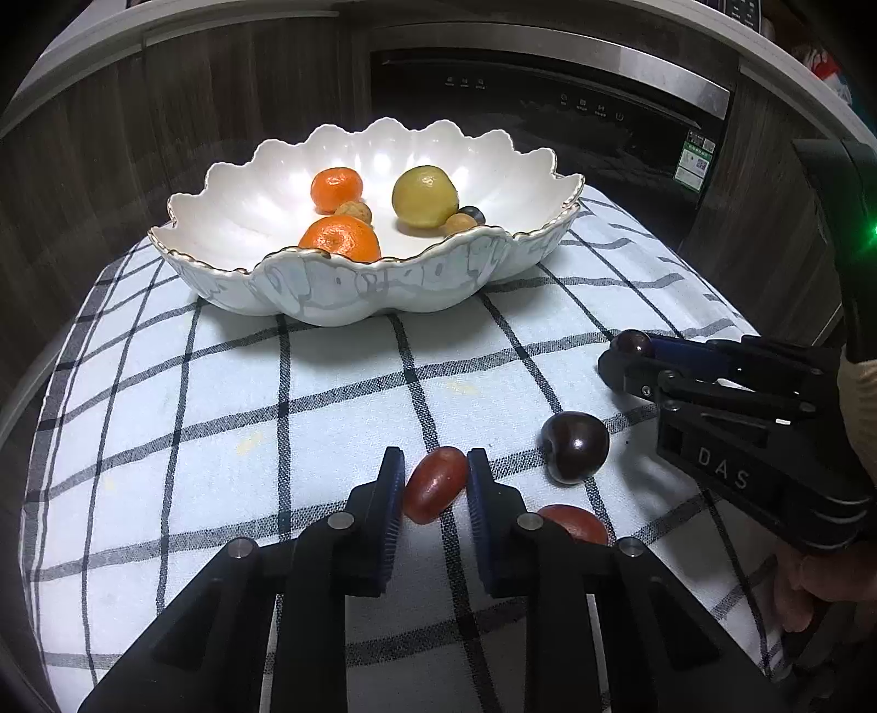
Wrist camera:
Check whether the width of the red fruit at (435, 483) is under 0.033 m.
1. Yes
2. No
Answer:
1. Yes
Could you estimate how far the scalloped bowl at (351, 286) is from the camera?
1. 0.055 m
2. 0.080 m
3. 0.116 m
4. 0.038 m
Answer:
3. 0.116 m
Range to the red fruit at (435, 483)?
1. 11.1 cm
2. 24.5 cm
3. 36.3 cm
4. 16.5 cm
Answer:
1. 11.1 cm
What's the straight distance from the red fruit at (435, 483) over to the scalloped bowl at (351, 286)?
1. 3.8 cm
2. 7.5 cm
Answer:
2. 7.5 cm
